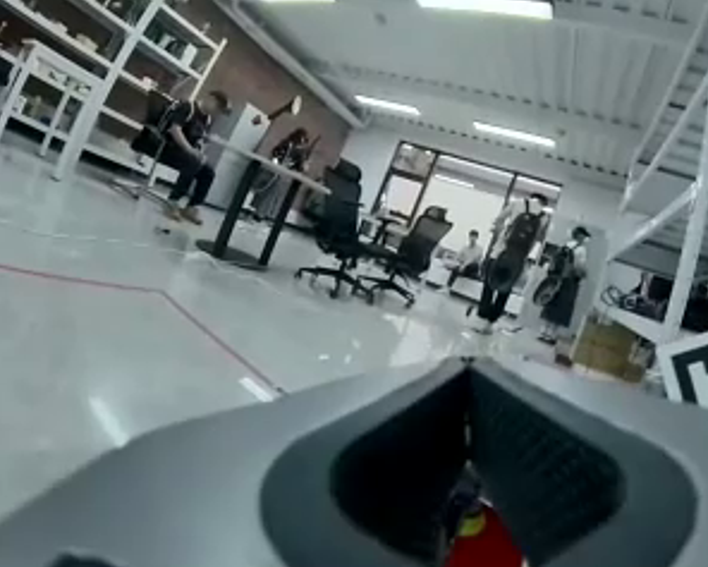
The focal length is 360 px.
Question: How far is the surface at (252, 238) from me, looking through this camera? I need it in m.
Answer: About 4.00 m

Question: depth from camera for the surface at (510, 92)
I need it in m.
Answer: About 3.73 m

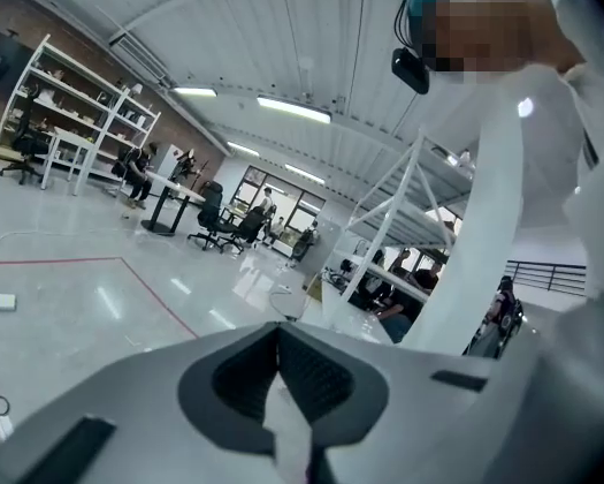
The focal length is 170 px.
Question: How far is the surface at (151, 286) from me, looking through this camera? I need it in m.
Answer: About 1.08 m

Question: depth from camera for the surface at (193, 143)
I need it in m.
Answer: About 4.23 m

